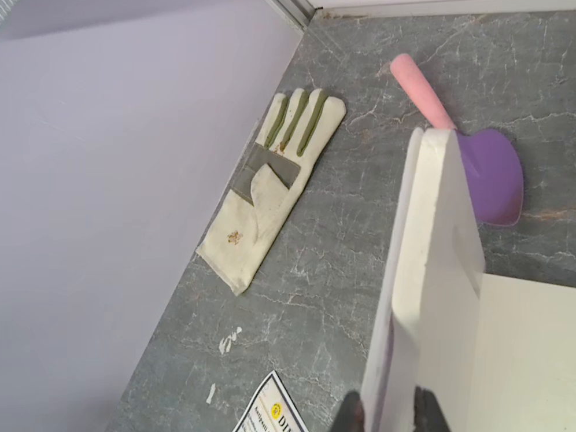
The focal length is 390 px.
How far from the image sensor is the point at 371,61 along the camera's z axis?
0.467m

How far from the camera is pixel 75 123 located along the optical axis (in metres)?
0.535

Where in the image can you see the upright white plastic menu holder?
[446, 248]

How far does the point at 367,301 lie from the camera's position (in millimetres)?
361

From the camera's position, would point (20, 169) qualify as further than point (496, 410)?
Yes

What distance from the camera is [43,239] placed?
55.2 centimetres

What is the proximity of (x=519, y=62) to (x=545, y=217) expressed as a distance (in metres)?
0.148

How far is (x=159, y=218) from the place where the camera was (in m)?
0.614

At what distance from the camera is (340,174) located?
44.1 centimetres

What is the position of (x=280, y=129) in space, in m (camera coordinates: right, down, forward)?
(-0.006, -0.112, 0.544)

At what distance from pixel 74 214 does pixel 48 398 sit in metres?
0.229

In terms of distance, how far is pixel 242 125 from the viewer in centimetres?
63.9

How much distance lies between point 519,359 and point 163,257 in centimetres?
50.7

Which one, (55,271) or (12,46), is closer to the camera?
(12,46)

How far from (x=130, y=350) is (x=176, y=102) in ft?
1.105

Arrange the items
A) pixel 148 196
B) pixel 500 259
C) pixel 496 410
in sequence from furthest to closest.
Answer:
1. pixel 148 196
2. pixel 500 259
3. pixel 496 410

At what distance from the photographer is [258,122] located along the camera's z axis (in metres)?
0.602

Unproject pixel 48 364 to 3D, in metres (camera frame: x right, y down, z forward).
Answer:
(-0.290, 0.173, 0.593)
